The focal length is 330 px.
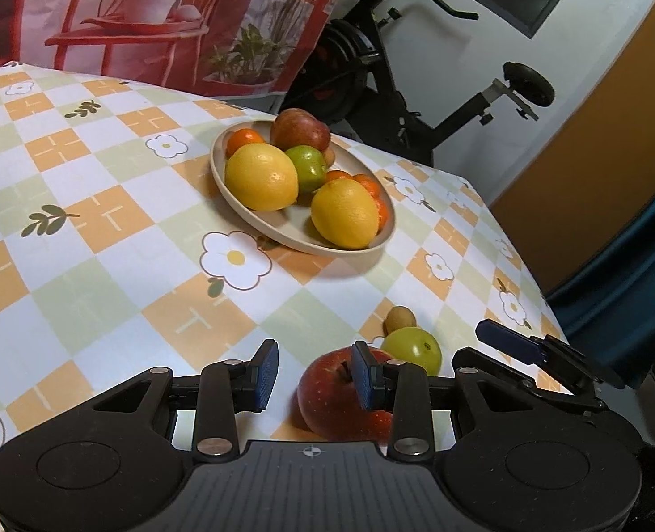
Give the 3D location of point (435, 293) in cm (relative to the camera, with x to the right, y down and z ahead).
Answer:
(11.3, 2.8, 33.5)

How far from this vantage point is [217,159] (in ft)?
0.901

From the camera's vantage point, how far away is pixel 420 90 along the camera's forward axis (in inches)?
51.10

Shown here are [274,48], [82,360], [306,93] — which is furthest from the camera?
[306,93]

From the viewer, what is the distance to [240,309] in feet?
0.724

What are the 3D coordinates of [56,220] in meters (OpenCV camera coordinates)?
(-0.197, -0.034, 0.183)

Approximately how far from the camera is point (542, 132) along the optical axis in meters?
1.111

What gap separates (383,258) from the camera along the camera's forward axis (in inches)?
12.99

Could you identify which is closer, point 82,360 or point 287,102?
point 82,360

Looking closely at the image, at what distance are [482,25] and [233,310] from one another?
1.492 m

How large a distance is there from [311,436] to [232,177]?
19.5 centimetres

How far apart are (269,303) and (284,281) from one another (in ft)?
0.084

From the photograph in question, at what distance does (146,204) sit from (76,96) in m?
0.212

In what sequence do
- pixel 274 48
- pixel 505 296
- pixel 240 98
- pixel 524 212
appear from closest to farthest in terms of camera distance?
pixel 505 296 → pixel 524 212 → pixel 274 48 → pixel 240 98

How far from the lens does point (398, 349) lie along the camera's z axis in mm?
219

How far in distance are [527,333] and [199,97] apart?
1.744ft

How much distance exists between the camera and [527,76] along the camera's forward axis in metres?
0.769

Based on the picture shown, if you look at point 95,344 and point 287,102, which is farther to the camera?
point 287,102

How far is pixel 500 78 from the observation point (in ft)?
3.593

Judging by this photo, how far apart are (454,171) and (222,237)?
1385 mm

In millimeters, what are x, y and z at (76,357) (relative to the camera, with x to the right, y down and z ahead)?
(-141, 52, 145)

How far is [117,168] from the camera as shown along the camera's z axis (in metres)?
0.240

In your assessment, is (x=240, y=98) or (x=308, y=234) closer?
(x=308, y=234)
